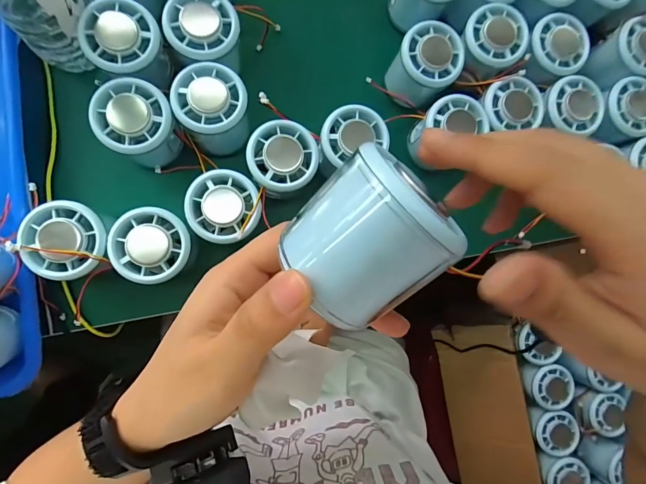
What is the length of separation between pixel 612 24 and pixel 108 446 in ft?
1.814

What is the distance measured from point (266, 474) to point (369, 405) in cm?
17.1

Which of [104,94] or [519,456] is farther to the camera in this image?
[519,456]

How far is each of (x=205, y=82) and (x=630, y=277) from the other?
0.281 m

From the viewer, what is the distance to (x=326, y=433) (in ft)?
0.976

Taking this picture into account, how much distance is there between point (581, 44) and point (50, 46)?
47.5cm

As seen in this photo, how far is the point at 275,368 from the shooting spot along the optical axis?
171mm

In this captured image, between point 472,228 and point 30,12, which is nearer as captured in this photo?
point 472,228

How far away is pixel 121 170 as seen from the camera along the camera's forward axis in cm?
31.1

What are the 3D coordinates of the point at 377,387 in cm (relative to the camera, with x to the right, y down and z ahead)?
(6.4, 17.2, 41.5)

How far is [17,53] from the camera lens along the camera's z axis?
28.3cm

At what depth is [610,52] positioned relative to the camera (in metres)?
0.361

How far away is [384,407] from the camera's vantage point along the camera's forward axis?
41.0 cm

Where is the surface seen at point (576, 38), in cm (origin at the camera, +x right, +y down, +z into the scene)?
(23.6, -18.9, 32.7)

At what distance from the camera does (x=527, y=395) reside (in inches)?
18.24

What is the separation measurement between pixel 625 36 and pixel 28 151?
1.837ft

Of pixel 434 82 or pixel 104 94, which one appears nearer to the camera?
pixel 104 94

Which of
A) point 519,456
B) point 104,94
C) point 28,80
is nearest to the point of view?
point 104,94

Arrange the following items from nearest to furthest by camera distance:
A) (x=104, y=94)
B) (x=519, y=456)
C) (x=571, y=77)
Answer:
(x=104, y=94) < (x=571, y=77) < (x=519, y=456)

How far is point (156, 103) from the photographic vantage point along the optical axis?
0.890 feet

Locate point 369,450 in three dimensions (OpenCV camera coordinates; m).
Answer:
(0.035, 0.159, 0.269)

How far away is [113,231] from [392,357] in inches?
14.80

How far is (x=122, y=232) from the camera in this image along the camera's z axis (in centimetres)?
26.1
